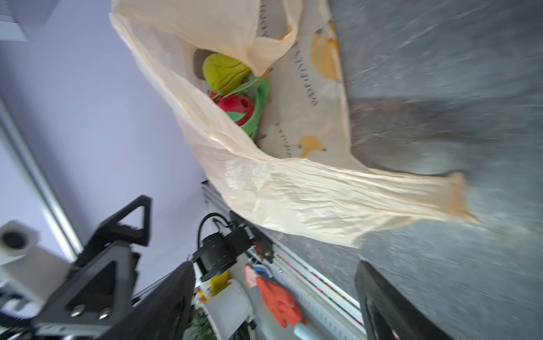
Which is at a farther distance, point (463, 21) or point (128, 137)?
point (128, 137)

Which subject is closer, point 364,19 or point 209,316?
point 364,19

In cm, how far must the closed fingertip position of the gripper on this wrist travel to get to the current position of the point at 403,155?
18.3

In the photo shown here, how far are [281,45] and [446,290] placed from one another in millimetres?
322

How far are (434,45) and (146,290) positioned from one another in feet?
3.226

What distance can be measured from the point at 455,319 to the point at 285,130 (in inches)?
11.66

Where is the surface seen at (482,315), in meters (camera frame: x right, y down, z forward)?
(0.210, 0.143, 0.191)

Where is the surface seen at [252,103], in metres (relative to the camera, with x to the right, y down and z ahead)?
(-0.035, -0.093, 0.310)

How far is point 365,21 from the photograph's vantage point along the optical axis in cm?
19.0

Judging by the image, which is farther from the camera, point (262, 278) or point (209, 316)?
point (209, 316)

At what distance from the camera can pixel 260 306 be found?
664 mm

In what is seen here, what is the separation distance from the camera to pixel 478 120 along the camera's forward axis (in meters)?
0.154

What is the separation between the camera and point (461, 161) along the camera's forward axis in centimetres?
16.9

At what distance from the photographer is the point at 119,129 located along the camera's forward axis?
56.3cm

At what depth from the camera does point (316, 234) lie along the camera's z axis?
0.750 feet

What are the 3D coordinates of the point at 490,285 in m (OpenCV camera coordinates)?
(0.204, 0.107, 0.180)

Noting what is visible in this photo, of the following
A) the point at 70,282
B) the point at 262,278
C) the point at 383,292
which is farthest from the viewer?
the point at 262,278

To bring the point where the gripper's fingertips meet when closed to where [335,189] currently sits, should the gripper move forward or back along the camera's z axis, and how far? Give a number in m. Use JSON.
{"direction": "forward", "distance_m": 0.097}

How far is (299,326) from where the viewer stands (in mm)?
437

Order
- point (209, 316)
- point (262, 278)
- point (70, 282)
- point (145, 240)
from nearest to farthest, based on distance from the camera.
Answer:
1. point (70, 282)
2. point (145, 240)
3. point (262, 278)
4. point (209, 316)

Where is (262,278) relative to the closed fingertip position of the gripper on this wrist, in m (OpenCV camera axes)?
(-0.032, 0.249, 0.438)

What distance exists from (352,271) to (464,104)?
254 mm

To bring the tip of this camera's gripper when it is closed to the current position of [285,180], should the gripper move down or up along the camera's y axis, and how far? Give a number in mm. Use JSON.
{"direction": "up", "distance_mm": 31}

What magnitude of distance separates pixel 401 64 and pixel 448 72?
0.120 ft

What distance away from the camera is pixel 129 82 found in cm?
55.3

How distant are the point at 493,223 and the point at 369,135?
12.6cm

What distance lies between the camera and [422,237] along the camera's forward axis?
0.694 ft
